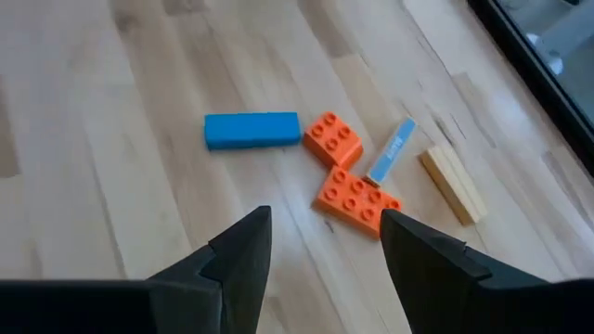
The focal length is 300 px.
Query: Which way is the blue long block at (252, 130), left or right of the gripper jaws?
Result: Left.
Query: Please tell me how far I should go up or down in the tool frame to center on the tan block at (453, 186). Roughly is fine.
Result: 5 cm down.
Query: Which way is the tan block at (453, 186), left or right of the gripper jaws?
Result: Right.
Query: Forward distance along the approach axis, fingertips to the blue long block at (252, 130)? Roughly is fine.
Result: ~14 cm.
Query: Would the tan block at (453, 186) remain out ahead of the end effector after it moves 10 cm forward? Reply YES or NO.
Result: YES.
